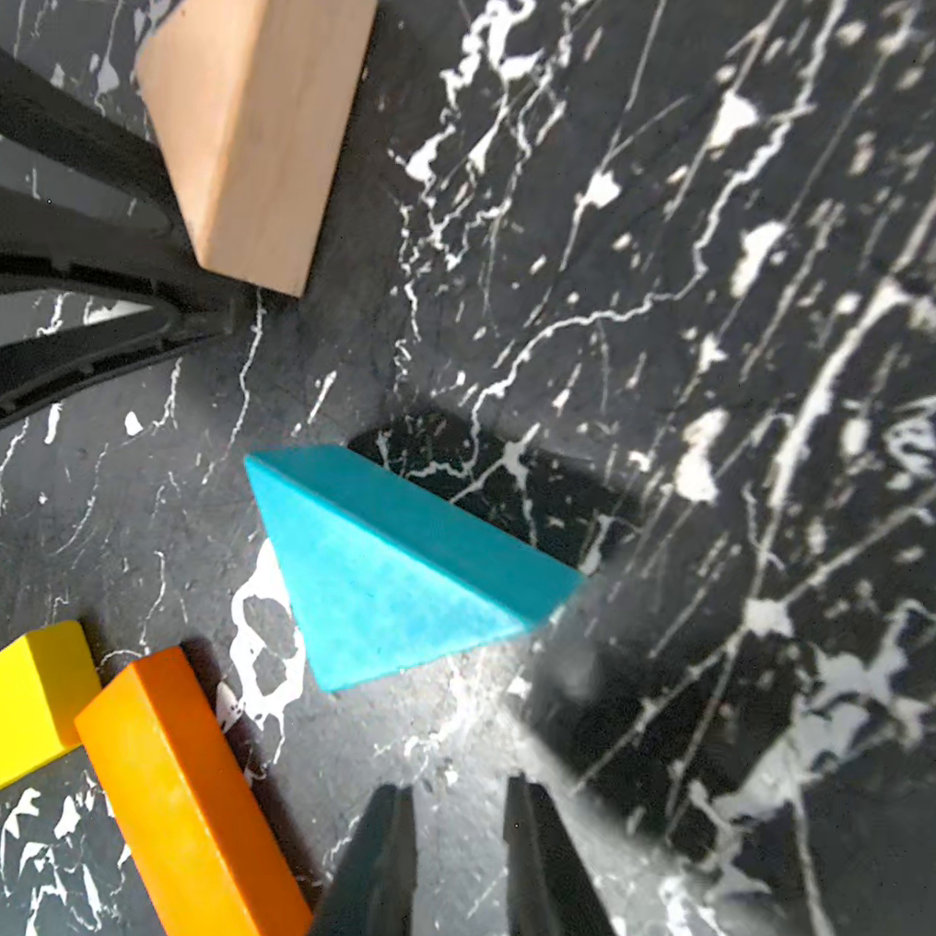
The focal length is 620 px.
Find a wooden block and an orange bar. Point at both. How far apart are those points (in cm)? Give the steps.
Wooden block: pixel (251, 61), depth ≈ 10.4 cm
Orange bar: pixel (208, 859), depth ≈ 13.5 cm
Offset in the image plane ≈ 14.6 cm
Depth offset = 13.5 - 10.4 = 3.1 cm
Total distance = √(offset in the image plane² + depth offset²) = √(14.6² + 3.1²) = 14.9 cm
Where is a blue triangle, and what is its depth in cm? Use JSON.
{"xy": [411, 583], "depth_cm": 9.3}
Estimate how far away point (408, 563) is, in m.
0.093
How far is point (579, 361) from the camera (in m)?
0.111
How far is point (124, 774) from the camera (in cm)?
14.6
